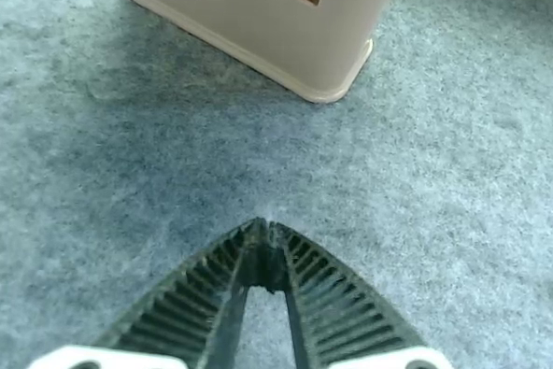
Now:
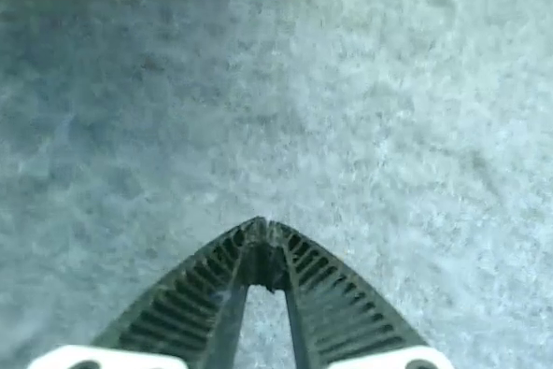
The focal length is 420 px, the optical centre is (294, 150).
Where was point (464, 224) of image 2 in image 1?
[542, 360]
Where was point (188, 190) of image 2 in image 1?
[268, 301]
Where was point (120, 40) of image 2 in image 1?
[218, 151]
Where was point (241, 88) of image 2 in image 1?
[322, 201]
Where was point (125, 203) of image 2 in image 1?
hidden
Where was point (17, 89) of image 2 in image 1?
[126, 192]
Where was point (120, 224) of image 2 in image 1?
hidden
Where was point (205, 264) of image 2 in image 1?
on the gripper
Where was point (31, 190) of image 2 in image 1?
[128, 291]
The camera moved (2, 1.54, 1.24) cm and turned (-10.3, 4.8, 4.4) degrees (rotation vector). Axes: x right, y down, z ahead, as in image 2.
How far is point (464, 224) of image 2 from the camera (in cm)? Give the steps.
Match in image 1: (542, 360)
Lens distortion: small
With the camera's turn undone = (542, 360) rotated by (10.3, -4.8, -4.4) degrees = (494, 250)
Parallax in x = 494 - 464 = 30 px
Pixels from centre = 494 - 294 = 200 px
Depth = (focal length * move right - pixels from centre * move ahead) / parallax = (420 * 2 - 200 * 1.24) / 30 = (840 - 248) / 30 = 592 / 30 = 19.7 cm
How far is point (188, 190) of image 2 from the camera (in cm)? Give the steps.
Match in image 1: (268, 301)
Lens distortion: small
With the camera's turn undone = (268, 301) rotated by (10.3, -4.8, -4.4) degrees = (243, 224)
Parallax in x = 243 - 188 = 55 px
Pixels from centre = 243 - 294 = -51 px
Depth = (focal length * move right - pixels from centre * move ahead) / parallax = (420 * 2 - (-51) * 1.24) / 55 = (840 - (-63.24)) / 55 = 903.24 / 55 = 16.4 cm
